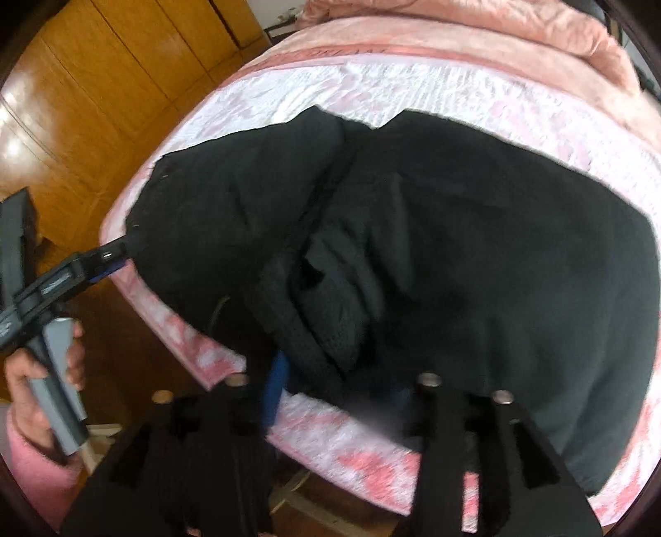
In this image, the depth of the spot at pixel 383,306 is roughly 5.7 in.
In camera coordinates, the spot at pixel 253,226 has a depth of 8.3 in.
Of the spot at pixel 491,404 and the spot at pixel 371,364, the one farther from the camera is the spot at pixel 371,364.
